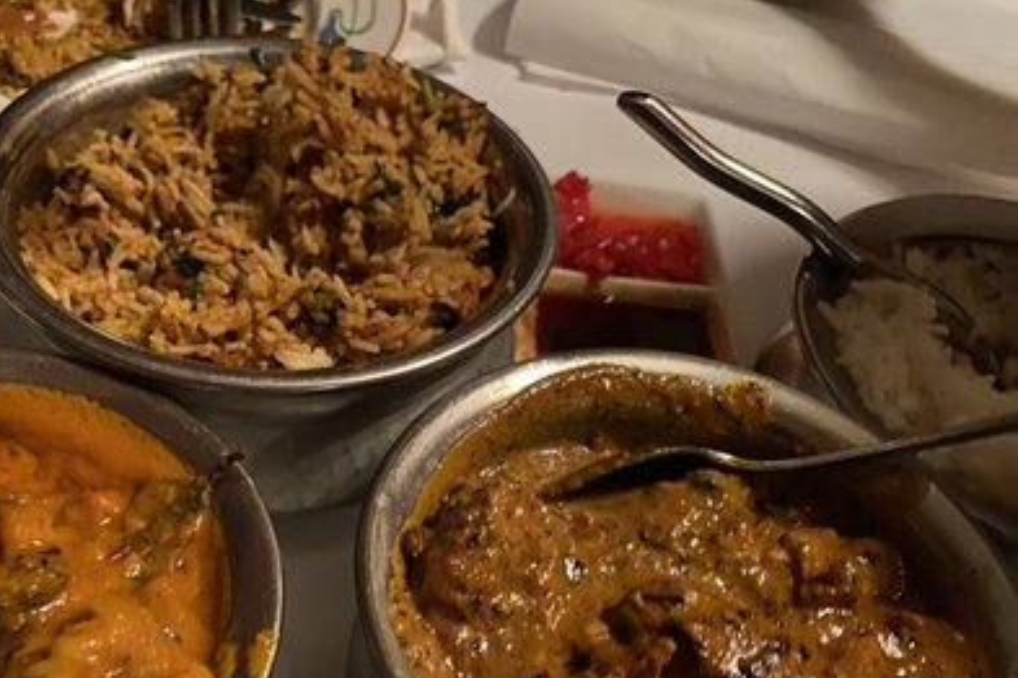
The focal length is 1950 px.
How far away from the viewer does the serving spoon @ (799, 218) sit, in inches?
21.5
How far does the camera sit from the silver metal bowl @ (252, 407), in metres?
0.472
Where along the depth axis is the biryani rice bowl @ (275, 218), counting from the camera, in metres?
0.522
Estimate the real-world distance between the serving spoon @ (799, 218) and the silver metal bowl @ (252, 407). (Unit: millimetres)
176
